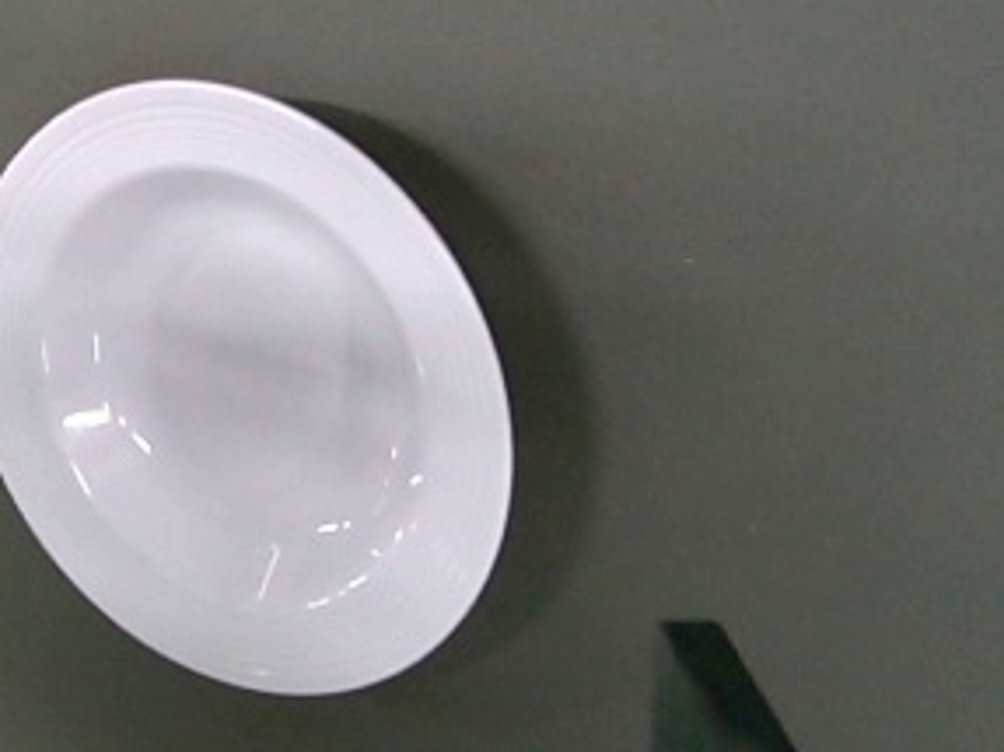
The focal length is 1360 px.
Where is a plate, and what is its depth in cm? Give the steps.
Position in the image: (239, 428)
Endpoints: (95, 100), (385, 679)
Size in the image = sqrt((385 - 95)^2 + (679 - 100)^2) = 648 px
Physical size ≈ 21.5 cm
Depth = focal length * physical size / size in the image = 1360 * 21.5 / 648 = 45.1 cm
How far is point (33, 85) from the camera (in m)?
0.509
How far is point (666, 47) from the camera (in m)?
0.392
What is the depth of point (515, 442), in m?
0.445
